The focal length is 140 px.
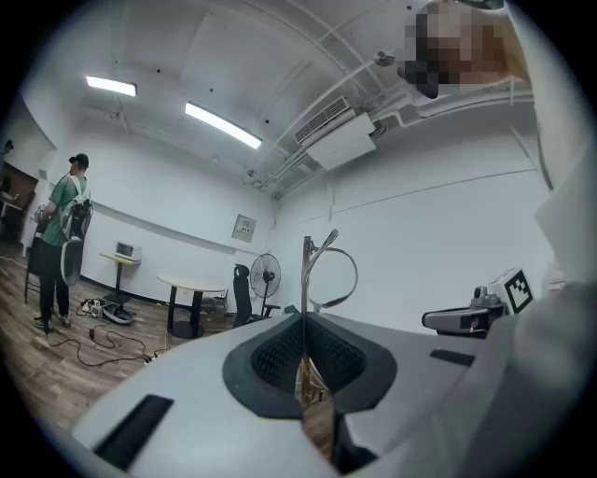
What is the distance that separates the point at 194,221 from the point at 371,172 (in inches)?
124.41

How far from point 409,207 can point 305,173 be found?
6.958ft

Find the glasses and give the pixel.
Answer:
(328, 276)

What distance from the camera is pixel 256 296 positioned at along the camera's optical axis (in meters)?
2.929

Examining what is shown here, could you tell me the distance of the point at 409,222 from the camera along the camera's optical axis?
1.190 metres

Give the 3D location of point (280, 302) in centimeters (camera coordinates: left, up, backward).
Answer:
(36.7, -112.6, -238.5)

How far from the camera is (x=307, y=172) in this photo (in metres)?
2.667

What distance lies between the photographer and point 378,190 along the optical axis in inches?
61.65

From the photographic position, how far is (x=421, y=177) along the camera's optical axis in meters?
1.166

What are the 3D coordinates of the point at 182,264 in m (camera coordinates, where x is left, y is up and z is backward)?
(2.228, -0.461, -2.171)

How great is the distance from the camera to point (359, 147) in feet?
5.182

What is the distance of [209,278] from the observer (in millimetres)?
2470

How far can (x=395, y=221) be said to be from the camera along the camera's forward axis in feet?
4.298

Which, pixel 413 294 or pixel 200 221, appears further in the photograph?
pixel 200 221

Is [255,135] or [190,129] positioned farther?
[190,129]

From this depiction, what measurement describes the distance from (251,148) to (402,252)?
292.2cm

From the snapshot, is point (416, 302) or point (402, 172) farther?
point (402, 172)

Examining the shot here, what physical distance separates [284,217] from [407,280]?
265.2cm
